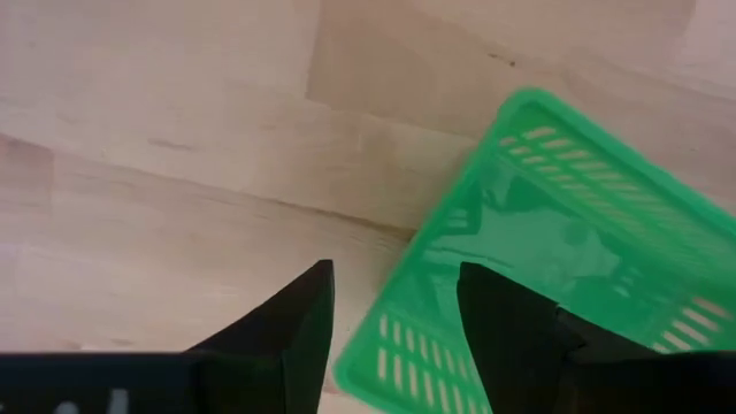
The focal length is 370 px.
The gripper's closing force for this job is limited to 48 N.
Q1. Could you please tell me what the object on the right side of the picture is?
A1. It is a green plastic basket with slots in its sides.

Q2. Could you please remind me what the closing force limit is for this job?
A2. The closing force limit is 48 N.

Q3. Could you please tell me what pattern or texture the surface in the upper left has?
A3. Light wood grain

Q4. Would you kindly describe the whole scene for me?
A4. The camera looks down on a light wooden surface made of joined boards. A green plastic basket with slotted sides sits on the right, running out of the frame. Two black gripper fingers reach in from the bottom edge.

Q5. How much distance separates the camera from the green basket located at [553, 265] (centimetres)? Just the number.
A5. 17.3

Q6. How far away does the point at [292, 314] sit from the point where this was shot (centimetres)? Just the number.
A6. 7.1

